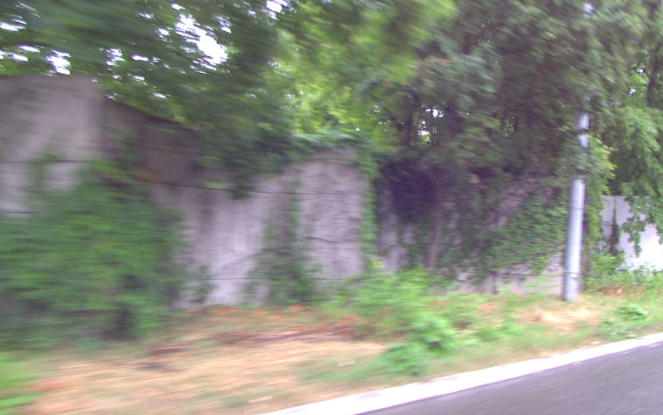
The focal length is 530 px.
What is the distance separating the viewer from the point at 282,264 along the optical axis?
9.53 meters

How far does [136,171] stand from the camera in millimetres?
7340

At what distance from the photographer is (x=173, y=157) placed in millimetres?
8710

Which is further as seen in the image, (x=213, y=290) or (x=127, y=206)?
(x=213, y=290)

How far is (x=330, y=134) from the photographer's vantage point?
387 inches

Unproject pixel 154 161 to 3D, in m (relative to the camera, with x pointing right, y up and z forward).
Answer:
(-2.73, 0.67, 8.34)

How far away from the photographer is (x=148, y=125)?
27.1 ft

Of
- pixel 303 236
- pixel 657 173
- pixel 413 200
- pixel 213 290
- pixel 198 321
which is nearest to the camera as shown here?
pixel 198 321

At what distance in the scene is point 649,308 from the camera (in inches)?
442

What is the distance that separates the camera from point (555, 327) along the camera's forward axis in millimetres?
8476

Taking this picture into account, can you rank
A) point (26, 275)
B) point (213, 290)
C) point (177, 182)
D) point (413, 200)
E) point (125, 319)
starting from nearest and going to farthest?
point (26, 275), point (125, 319), point (177, 182), point (213, 290), point (413, 200)

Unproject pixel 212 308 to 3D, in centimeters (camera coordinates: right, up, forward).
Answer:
(-196, -161, 877)

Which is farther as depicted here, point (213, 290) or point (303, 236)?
point (303, 236)

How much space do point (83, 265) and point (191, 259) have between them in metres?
2.95

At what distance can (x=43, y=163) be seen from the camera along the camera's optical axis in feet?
20.9

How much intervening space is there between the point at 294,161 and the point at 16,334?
17.4ft

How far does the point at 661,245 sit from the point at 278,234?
14969 millimetres

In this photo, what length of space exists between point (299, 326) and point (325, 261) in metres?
2.19

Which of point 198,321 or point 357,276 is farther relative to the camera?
point 357,276

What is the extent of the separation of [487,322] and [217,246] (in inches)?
184

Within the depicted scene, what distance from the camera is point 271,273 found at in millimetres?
9650

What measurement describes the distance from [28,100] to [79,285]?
2.24 meters

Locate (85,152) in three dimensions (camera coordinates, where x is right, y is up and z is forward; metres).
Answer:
(-2.86, 0.61, 6.32)
